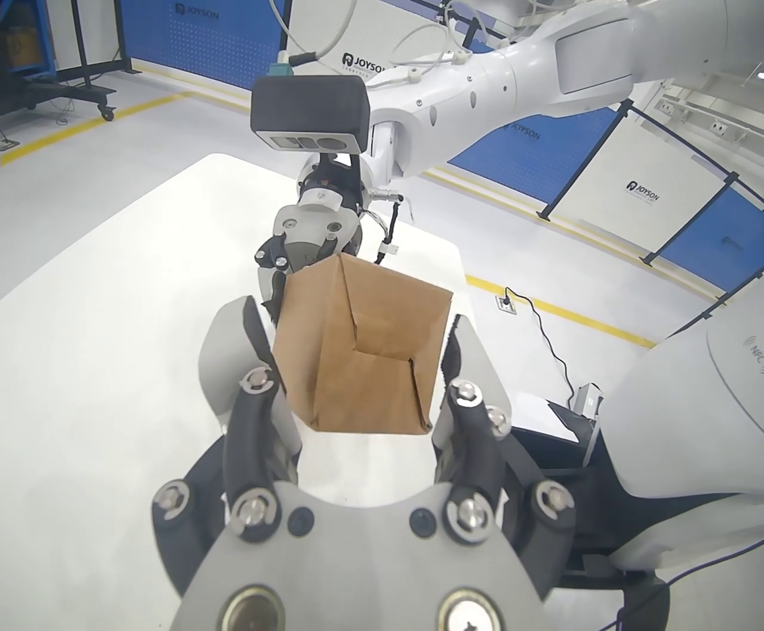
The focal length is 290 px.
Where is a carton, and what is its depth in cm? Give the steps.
Position in the image: (364, 352)
Opposite edges: (343, 433), (373, 264)
Span in pixels = √((373 - 343)² + (433 - 264)²) = 172 px
True span ≈ 8.0 cm
Distance from the camera = focal length × true span / span in pixels = 290 × 8.0 / 172 = 13.5 cm
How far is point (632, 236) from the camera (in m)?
3.096
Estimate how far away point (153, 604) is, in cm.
17.2
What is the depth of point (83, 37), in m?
1.974
